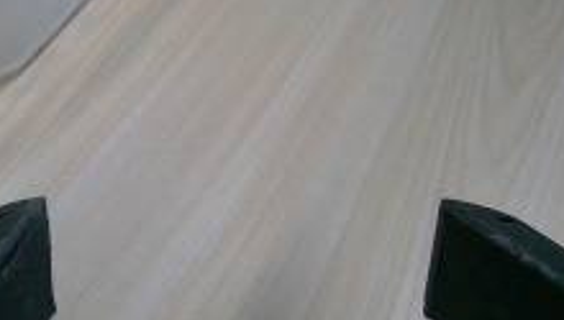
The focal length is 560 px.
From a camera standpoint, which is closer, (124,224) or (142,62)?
(124,224)

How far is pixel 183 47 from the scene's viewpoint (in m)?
0.214

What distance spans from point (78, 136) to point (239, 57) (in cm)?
7.1

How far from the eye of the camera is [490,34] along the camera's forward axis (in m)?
0.254

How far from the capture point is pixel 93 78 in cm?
19.6

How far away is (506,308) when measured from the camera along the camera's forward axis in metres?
0.086

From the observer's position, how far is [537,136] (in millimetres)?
222

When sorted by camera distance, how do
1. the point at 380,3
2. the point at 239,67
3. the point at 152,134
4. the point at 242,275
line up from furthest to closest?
the point at 380,3 → the point at 239,67 → the point at 152,134 → the point at 242,275

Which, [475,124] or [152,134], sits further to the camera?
[475,124]

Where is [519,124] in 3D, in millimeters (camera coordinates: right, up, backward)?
(86, 13, -224)

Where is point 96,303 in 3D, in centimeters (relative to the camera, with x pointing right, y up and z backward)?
(-5.2, -4.0, -14.7)

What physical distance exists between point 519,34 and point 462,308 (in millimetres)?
193

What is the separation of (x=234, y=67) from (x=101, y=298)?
0.103m

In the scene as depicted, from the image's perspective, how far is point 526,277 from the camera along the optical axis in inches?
3.25

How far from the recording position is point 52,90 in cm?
18.8

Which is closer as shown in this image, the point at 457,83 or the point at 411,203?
the point at 411,203

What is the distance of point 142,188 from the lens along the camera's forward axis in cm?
17.3

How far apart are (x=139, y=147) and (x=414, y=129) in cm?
9.9

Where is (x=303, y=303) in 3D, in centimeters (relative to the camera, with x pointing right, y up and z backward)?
(0.6, -4.2, -16.1)

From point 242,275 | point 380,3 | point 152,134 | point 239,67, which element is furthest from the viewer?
point 380,3

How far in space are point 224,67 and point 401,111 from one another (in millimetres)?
67

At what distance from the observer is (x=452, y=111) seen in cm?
22.1

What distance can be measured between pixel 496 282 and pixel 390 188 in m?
0.106
